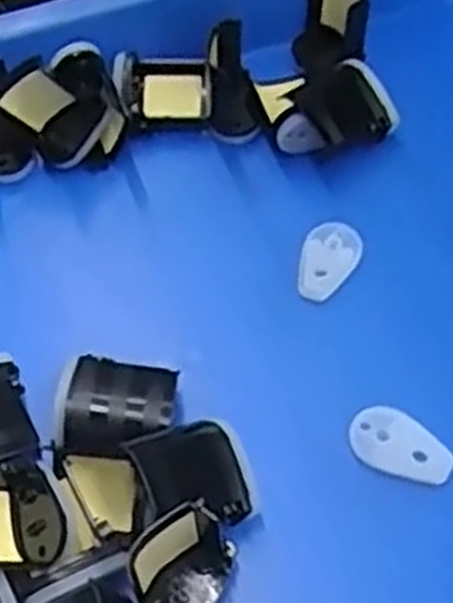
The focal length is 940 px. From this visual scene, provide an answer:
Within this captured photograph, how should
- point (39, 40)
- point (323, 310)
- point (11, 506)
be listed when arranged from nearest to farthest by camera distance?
point (11, 506) → point (323, 310) → point (39, 40)

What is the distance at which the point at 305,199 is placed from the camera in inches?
15.43

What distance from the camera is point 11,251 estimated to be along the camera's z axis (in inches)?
15.50

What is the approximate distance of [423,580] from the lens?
31.1cm

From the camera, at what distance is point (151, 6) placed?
414mm

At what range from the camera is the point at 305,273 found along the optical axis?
36.9cm

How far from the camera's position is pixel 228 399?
34.6 cm

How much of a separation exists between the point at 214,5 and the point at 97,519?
9.23 inches

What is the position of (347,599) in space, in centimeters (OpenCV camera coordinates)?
(4.0, 9.9, 30.9)

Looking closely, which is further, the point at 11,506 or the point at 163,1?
the point at 163,1

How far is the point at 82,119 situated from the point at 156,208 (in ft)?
0.164

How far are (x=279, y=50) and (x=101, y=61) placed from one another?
0.279ft

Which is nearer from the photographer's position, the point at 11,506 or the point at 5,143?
the point at 11,506

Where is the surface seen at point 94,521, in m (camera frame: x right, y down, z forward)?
(-0.043, 0.072, 0.303)

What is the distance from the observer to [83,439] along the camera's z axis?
0.315 metres

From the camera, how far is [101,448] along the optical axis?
31.4cm

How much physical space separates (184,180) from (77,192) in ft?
0.150

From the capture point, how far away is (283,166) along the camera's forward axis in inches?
15.83

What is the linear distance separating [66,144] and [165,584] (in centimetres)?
19.7

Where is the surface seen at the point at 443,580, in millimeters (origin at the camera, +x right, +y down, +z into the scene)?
(71, 92, 311)

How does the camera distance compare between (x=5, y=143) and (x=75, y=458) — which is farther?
(x=5, y=143)

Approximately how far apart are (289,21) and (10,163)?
0.139 m

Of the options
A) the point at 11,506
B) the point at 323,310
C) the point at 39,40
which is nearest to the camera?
the point at 11,506
